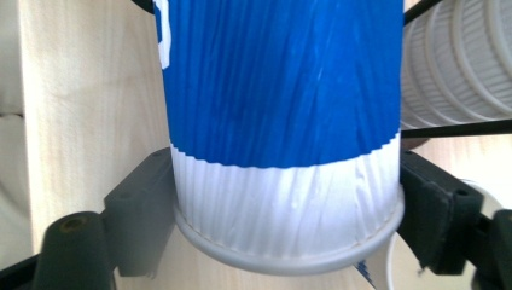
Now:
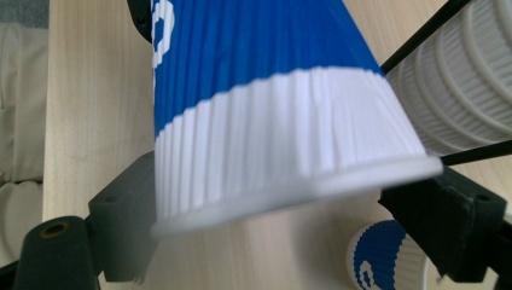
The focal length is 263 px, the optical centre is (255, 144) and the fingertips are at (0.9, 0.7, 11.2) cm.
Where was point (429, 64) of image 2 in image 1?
[442, 29]
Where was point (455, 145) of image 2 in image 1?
[449, 118]
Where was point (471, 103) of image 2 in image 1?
[476, 78]
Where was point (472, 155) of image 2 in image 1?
[463, 130]
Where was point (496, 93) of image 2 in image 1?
[505, 70]
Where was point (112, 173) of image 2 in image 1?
[98, 114]
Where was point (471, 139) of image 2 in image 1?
[466, 114]
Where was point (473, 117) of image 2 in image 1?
[474, 92]
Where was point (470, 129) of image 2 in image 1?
[467, 104]
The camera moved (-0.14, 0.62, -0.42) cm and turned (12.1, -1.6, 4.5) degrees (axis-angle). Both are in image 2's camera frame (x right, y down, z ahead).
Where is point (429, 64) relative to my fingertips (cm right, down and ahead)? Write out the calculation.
Match in image 1: (442, 29)
Lens distortion: small, but the parallax is too slight for a reliable depth
Depth by eye ~ 13.3 cm
Right of the camera = (x - centre x) * depth / focal length = (429 - 255) * 13.3 / 263 = 8.8 cm
Down from the camera = (y - centre y) * depth / focal length = (64 - 144) * 13.3 / 263 = -4.0 cm
From the fingertips = (right, down, depth) - fingertips = (8.8, -4.0, 13.3) - (0.9, 0.7, 11.2) = (7.9, -4.7, 2.1) cm
Between the fingers? no
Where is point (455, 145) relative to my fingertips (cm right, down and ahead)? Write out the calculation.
Match in image 1: (449, 118)
Lens distortion: small, but the parallax is too slight for a reliable depth
Depth by eye ~ 14.2 cm
Right of the camera = (x - centre x) * depth / focal length = (455 - 255) * 14.2 / 263 = 10.8 cm
Down from the camera = (y - centre y) * depth / focal length = (145 - 144) * 14.2 / 263 = 0.1 cm
From the fingertips = (right, down, depth) - fingertips = (10.8, 0.1, 14.2) - (0.9, 0.7, 11.2) = (9.9, -0.6, 3.0) cm
Between the fingers? no
